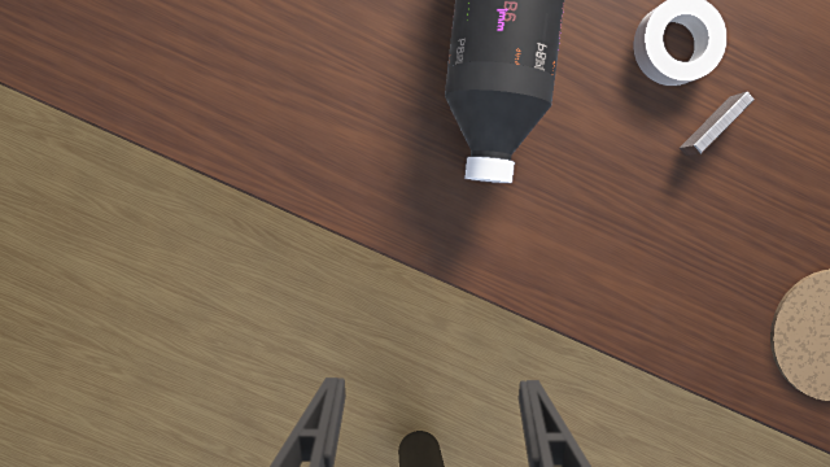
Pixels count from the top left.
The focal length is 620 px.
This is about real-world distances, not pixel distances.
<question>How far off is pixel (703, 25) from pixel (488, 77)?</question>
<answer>Approx. 168 mm</answer>
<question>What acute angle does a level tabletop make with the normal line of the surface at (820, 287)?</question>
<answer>Approx. 90 degrees</answer>
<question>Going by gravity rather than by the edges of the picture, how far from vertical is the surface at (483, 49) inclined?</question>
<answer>Approx. 59 degrees</answer>
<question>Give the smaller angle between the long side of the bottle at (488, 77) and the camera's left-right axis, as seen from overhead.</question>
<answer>Approx. 84 degrees</answer>
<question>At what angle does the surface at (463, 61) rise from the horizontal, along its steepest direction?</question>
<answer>Approx. 53 degrees</answer>
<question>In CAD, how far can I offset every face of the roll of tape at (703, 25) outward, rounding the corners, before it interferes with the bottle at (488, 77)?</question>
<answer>Approx. 63 mm</answer>
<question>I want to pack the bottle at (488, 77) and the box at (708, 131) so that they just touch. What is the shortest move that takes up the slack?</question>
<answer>Approx. 105 mm</answer>
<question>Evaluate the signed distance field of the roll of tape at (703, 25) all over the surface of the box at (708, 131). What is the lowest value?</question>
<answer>Approx. 27 mm</answer>
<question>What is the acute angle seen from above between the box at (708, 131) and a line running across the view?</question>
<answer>Approx. 45 degrees</answer>
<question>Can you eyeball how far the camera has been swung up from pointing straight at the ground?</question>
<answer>Approx. 4 degrees</answer>
